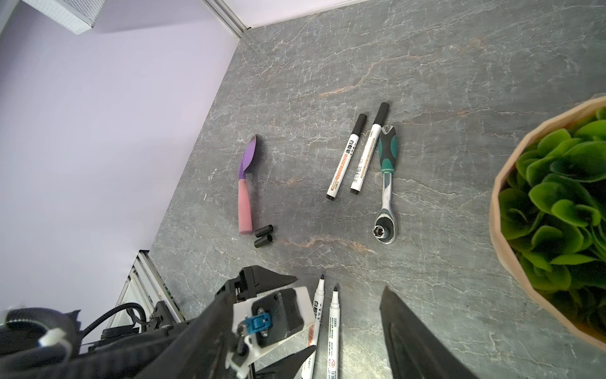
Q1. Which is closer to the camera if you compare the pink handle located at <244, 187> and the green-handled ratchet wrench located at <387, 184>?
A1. green-handled ratchet wrench

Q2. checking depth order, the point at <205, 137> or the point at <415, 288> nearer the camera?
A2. point at <415, 288>

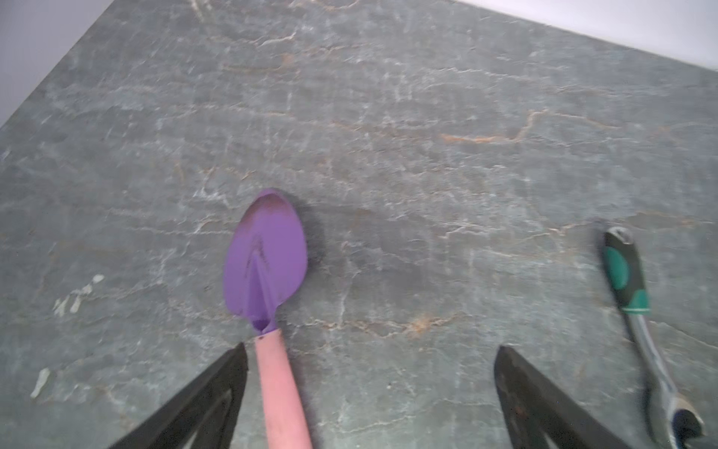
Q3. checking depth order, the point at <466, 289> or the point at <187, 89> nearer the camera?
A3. point at <466, 289>

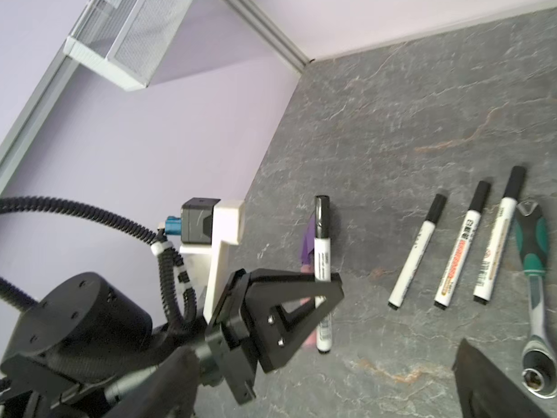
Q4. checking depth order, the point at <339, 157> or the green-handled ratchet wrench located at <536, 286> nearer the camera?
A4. green-handled ratchet wrench located at <536, 286>

